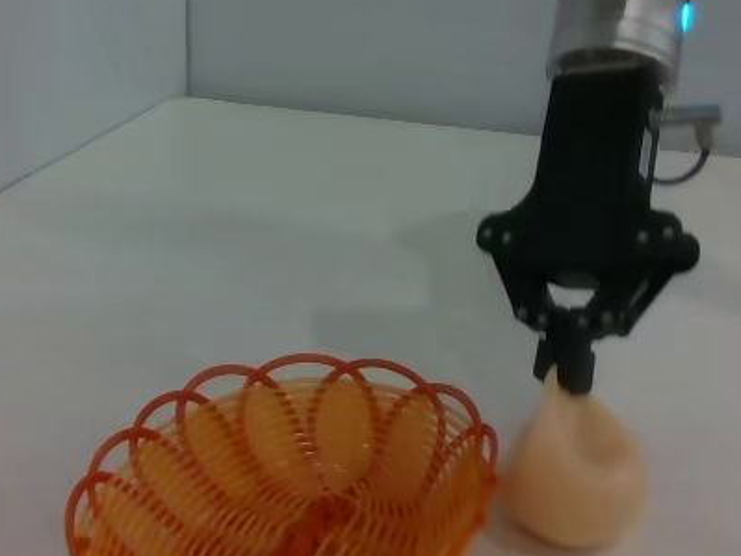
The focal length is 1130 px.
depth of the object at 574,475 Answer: Around 42.3 cm
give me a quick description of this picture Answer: A black robot gripper holds the top of a soft-looking peach-colored object next to an orange woven basket with a red looped rim on a white surface.
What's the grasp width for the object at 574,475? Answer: Around 5.3 cm
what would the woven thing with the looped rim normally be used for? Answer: Holding or serving food like fruit or bread
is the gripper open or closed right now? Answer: The gripper is closed, with its fingertips pinching the top of a pale peach-colored object.
